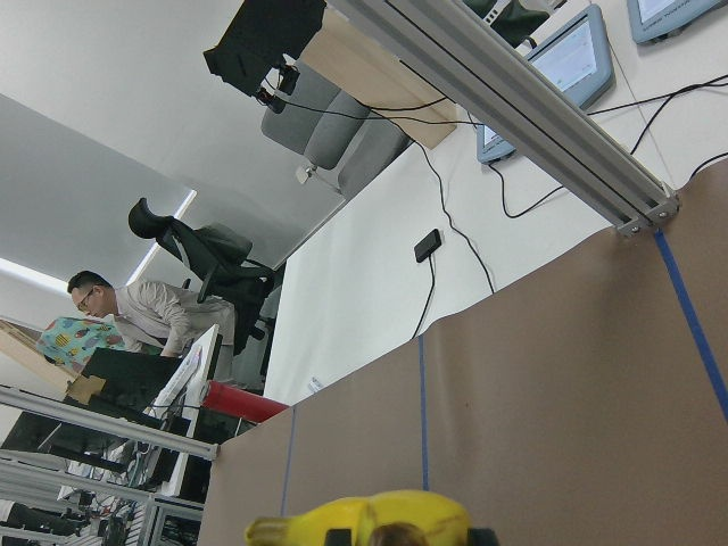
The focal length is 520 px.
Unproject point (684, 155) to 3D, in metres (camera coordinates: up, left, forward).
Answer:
(0.162, -0.447, 0.731)

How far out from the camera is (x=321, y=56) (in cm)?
115.4

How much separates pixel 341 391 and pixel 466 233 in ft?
1.315

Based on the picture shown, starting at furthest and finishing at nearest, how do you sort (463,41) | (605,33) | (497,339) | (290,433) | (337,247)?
(337,247), (290,433), (605,33), (497,339), (463,41)

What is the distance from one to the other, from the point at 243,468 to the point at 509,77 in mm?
1052

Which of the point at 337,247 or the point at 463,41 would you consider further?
the point at 337,247

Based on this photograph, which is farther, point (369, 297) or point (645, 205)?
point (369, 297)

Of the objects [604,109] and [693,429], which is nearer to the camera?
[693,429]

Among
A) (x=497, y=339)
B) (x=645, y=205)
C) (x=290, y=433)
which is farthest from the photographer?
(x=290, y=433)

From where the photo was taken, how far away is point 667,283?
56.1 centimetres

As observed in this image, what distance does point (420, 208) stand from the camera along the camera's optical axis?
1.245 meters

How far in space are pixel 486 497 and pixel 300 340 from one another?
0.909m

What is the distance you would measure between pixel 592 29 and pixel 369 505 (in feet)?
3.357

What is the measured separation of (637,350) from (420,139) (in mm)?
861

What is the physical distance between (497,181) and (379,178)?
50.9 centimetres

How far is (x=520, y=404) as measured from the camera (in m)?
0.653

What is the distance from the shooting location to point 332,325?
1367mm

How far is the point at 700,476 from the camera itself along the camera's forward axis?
0.464 meters

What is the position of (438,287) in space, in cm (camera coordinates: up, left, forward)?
(-3.3, -15.1, 106.9)

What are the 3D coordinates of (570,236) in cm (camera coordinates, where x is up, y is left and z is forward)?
(5.6, -33.0, 84.0)

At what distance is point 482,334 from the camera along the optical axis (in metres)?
0.755

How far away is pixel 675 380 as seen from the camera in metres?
0.514

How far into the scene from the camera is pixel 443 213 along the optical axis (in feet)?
3.814
